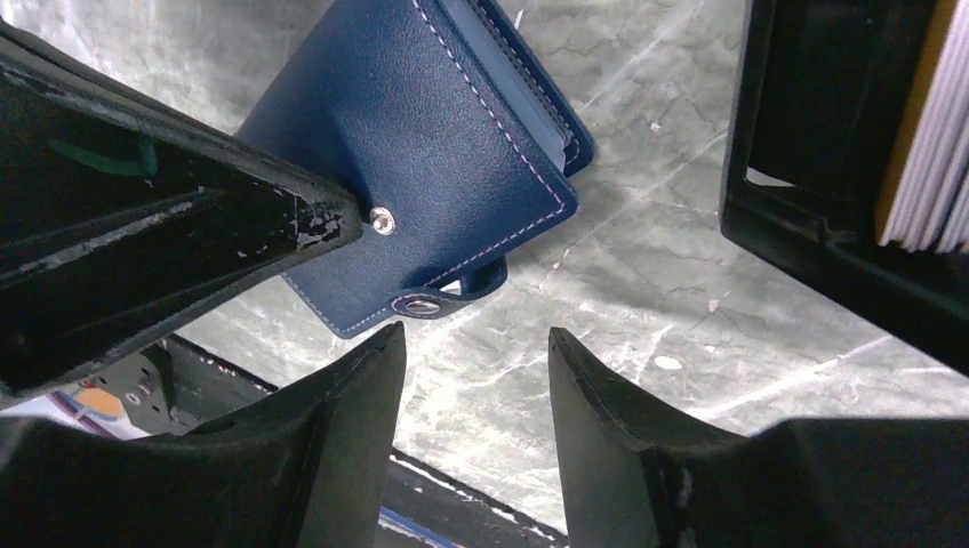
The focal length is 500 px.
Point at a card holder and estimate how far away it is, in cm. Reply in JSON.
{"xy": [415, 107], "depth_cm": 11.5}
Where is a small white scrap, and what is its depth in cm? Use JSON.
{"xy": [664, 362], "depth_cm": 17.0}
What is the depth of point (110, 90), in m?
0.10
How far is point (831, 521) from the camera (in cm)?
3.0
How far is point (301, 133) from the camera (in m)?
0.13
